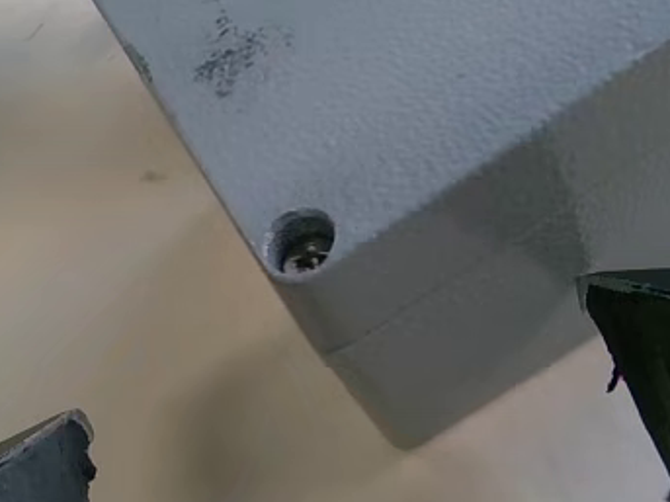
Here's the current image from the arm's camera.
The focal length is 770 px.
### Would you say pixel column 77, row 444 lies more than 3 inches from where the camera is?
Yep

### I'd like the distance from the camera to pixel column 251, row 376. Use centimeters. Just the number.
15.0

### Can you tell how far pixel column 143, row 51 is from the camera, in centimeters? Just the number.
10.7

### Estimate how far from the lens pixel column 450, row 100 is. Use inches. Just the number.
3.5

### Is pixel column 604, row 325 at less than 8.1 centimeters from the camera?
Nope

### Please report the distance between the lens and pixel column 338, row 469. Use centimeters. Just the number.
13.6

